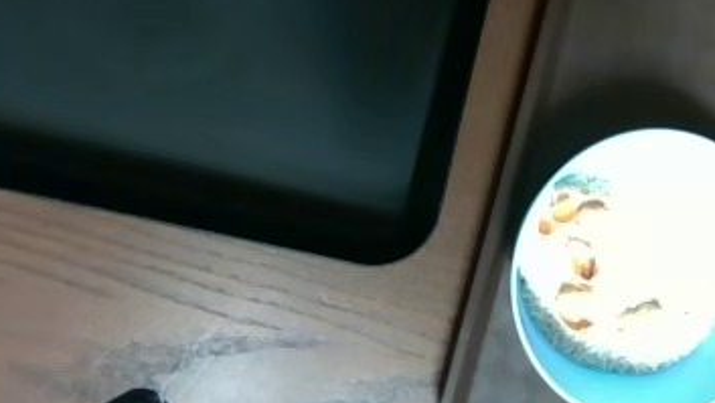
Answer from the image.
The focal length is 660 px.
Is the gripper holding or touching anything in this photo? Nothing that can be seen
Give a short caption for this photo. Blue bowl and dark flat object, from above
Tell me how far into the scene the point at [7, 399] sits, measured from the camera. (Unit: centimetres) 30.1
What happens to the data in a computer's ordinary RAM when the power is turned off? It is lost, because ordinary RAM needs power to keep its data.
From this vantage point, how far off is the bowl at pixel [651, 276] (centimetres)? 28.1
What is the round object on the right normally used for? Holding or serving food
